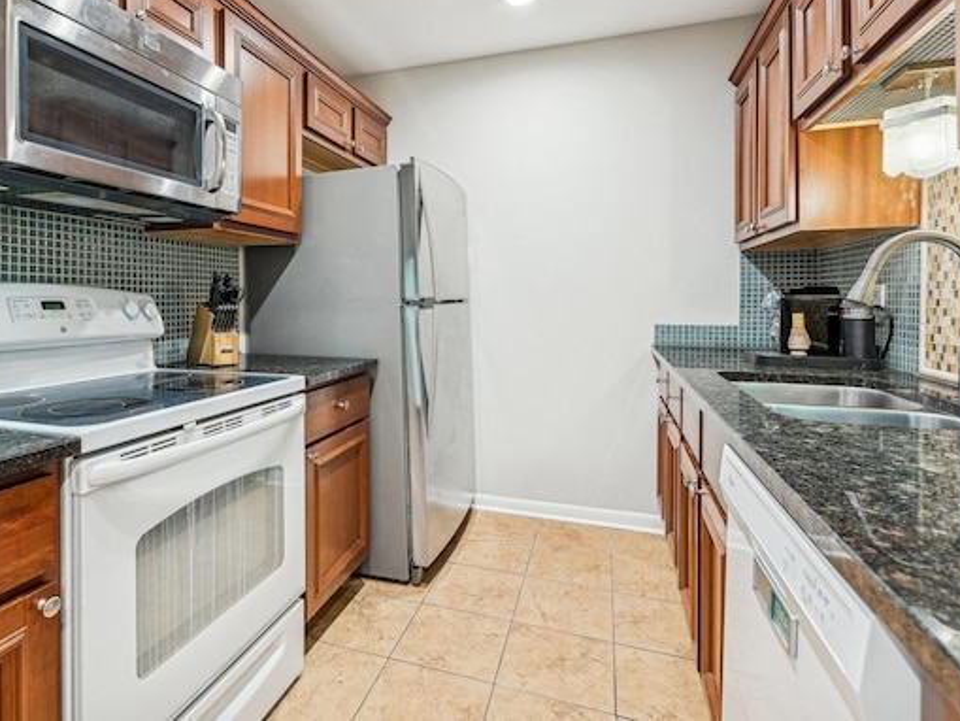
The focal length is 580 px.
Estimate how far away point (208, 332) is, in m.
2.09
